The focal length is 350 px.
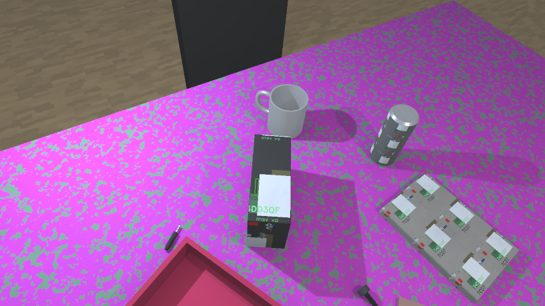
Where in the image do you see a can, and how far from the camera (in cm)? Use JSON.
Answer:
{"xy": [393, 134], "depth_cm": 63.3}

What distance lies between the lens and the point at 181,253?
54.5cm

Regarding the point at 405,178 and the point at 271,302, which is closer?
the point at 271,302

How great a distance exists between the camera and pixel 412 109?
2.058 feet

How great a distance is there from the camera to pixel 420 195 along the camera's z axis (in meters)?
0.660

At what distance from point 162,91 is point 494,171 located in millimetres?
1614

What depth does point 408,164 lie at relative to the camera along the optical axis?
722mm

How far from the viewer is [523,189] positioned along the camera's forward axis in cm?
70.5

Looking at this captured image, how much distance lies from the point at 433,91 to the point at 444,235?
402mm

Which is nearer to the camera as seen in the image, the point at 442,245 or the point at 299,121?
the point at 442,245

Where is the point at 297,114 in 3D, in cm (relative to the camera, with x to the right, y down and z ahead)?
(4.9, -7.7, 68.1)

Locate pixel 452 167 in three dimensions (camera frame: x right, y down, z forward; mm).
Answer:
(374, 30, 725)

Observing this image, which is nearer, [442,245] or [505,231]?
[442,245]

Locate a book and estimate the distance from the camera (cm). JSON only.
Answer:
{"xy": [449, 236], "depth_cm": 61.4}

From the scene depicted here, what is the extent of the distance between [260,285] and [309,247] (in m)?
0.105

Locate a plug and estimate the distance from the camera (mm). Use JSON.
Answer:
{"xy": [172, 239], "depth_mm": 582}

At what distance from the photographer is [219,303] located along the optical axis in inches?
20.98

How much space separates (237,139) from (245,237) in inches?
8.59

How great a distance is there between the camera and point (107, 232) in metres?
0.589

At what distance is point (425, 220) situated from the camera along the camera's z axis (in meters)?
0.629

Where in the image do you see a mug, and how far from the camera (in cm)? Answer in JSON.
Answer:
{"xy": [286, 101], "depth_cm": 75.2}
